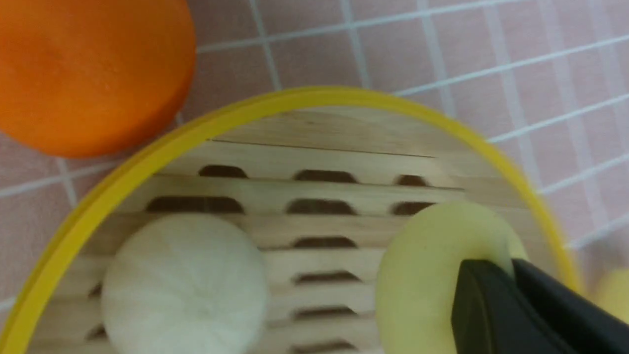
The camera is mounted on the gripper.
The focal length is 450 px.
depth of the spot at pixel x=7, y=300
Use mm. 176 mm
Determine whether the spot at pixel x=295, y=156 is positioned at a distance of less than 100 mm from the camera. no
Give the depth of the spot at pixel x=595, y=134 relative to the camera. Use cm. 31 cm
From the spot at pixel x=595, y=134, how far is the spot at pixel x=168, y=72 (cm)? 30 cm
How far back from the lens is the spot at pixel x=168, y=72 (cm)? 15 cm
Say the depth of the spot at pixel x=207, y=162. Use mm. 177 mm
